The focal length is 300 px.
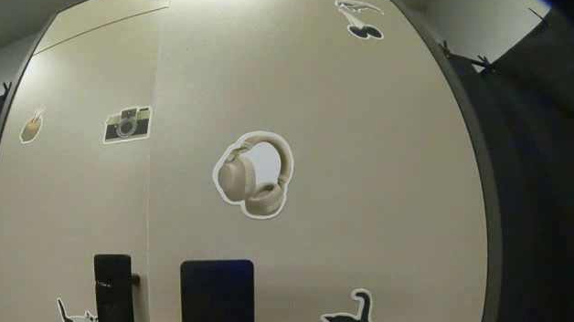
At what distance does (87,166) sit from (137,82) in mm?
102

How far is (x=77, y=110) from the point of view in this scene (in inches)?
9.58

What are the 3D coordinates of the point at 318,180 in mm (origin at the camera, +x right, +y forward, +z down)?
(21, 195, 14)

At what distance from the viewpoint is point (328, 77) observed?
0.758 ft

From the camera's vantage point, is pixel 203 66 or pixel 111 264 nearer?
pixel 111 264

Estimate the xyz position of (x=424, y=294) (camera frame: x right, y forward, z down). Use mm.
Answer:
(100, 166, 92)

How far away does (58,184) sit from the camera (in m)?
0.21

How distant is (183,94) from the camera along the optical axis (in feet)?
0.74

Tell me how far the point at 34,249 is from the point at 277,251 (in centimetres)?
23.2

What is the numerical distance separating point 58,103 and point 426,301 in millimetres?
404

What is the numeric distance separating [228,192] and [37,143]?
0.23 m

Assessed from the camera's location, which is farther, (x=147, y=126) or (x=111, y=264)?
(x=147, y=126)

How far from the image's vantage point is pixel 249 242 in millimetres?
178

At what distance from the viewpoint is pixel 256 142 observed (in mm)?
207

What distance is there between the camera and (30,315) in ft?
0.53

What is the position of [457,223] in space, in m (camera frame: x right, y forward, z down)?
(0.128, 0.187, 0.041)

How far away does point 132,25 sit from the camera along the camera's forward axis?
28.8cm

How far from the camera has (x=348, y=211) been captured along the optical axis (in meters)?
0.19

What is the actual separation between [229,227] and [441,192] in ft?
0.51

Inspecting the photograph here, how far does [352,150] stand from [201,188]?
4.28 inches
